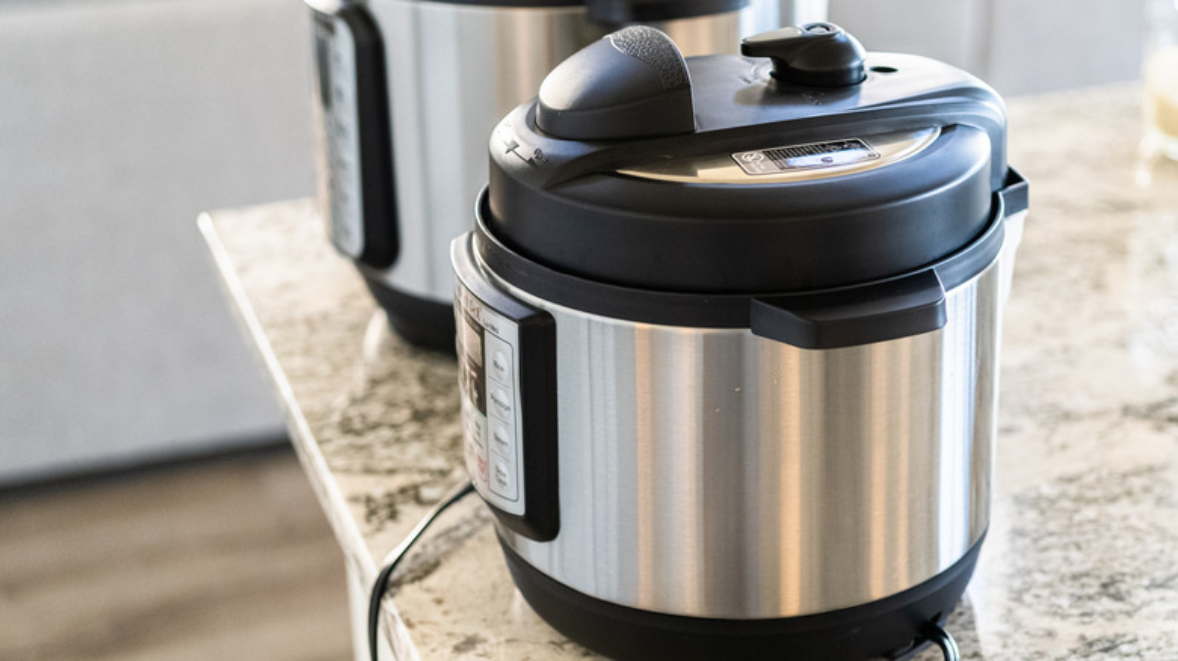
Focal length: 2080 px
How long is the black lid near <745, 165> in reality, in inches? I'd put the black lid near <745, 165> at 9.7 in.
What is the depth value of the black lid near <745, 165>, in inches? Depth: 39.2 in.
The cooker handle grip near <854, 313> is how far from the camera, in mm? Estimated at 954 mm.
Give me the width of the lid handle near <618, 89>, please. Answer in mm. I'd put it at 51 mm.
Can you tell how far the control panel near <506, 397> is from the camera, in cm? The camera is 104.2 cm from the control panel near <506, 397>.
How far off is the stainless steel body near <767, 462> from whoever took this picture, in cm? Looks like 99.9 cm.
